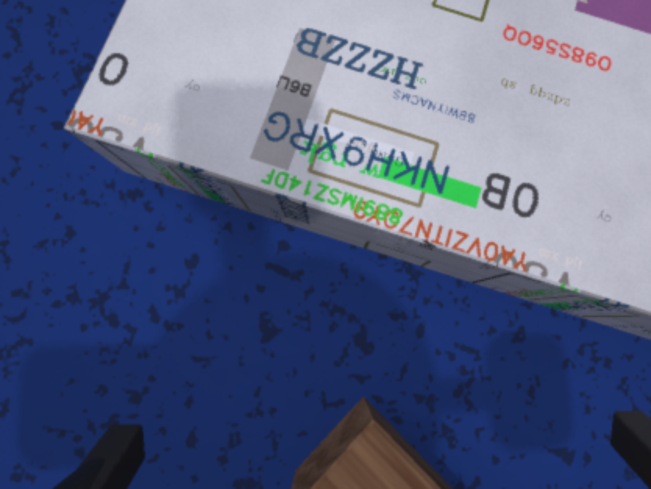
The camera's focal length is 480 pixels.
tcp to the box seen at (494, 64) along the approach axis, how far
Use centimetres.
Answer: Approx. 5.3 cm
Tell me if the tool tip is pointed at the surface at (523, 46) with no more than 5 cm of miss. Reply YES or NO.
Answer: NO
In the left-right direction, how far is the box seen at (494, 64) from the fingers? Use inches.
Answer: Right 1.5 in
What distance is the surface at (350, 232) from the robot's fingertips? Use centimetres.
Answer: Approx. 6.4 cm
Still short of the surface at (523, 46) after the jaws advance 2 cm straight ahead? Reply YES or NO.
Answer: YES
